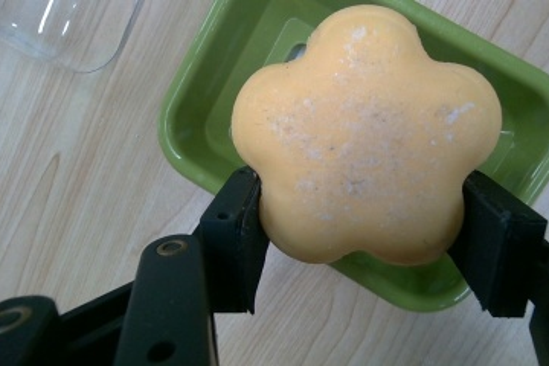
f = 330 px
The orange soap lies at roughly 6.3 centimeters from the camera.
The green soap dish lies at roughly 10.8 centimeters from the camera.
The distance separating the green soap dish @ (532, 98) and the orange soap @ (366, 133) is roughly 7.8 centimeters.
The orange soap is approximately 5.4 centimeters in width.
